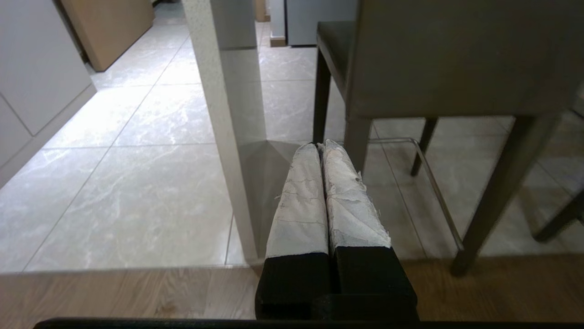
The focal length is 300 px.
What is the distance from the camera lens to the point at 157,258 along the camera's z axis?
2.960ft

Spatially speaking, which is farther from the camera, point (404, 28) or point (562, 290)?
point (562, 290)

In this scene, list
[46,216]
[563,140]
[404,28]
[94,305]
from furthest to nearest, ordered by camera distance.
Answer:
[563,140], [46,216], [94,305], [404,28]

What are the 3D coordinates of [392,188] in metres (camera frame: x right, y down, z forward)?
(0.370, 0.073, 1.110)

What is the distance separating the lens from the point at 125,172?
119.4 centimetres

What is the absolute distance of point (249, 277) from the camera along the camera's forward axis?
856 millimetres

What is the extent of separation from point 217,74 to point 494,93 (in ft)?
1.46

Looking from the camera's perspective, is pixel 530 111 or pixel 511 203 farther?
pixel 511 203

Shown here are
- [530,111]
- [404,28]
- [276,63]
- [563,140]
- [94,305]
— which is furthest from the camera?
[276,63]

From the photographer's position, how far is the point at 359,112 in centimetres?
47.4

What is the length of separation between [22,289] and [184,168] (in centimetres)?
60.9

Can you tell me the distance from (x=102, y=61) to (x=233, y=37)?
1.80m

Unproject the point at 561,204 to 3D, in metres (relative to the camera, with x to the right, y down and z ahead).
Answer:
(0.944, 0.124, 1.035)

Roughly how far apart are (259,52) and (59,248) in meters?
1.67

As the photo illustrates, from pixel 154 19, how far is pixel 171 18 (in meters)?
0.15

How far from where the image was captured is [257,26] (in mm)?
2479

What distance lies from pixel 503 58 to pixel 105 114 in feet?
5.57

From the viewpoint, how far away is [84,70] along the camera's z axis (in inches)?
63.69

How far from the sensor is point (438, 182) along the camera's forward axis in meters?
1.13

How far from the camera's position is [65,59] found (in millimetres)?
1491

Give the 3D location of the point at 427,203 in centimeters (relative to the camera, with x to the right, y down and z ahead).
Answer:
(47.7, 12.1, 105.4)

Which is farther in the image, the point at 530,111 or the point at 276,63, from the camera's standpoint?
the point at 276,63

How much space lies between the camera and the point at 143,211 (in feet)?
3.42
